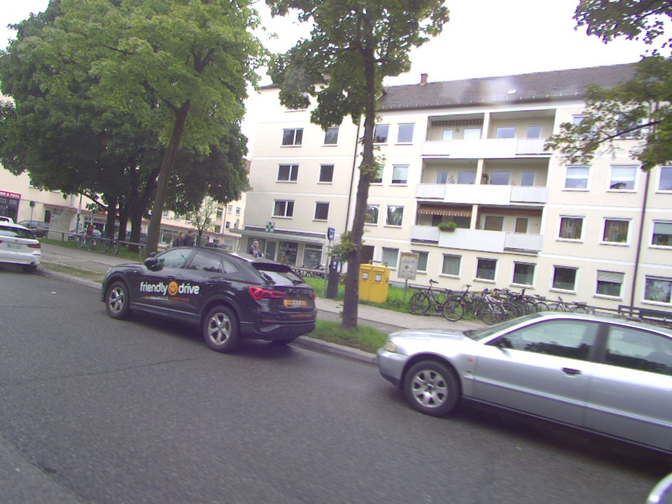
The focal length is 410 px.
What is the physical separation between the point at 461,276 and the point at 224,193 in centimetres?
1606

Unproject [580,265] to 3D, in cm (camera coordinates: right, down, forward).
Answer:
(1427, 79, 2493)

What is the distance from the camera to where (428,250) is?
29.0 m

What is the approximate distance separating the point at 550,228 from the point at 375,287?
16491 mm

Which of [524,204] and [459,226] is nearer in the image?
[524,204]

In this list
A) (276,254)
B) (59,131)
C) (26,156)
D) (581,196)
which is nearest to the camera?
(59,131)

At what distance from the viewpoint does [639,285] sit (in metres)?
23.6

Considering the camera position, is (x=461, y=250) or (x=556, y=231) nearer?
(x=556, y=231)

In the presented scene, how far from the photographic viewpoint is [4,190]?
135 ft

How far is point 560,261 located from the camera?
25405 millimetres

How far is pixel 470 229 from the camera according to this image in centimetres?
2774

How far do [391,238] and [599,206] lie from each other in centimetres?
1258

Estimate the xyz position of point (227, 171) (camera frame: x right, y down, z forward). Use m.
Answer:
(-5.83, -4.11, 22.05)

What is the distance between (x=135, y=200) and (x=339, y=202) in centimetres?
1492

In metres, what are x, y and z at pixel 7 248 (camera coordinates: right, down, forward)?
(-9.58, -0.09, 11.68)

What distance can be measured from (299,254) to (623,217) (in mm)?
21566

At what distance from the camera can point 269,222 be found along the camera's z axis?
34691 mm

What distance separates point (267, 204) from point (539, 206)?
2082 centimetres

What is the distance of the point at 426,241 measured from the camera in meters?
29.1

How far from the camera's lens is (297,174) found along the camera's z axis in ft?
129

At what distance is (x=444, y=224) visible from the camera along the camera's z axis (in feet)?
92.9

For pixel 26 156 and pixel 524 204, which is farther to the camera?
pixel 524 204

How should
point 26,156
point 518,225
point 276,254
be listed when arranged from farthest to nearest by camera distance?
1. point 276,254
2. point 518,225
3. point 26,156
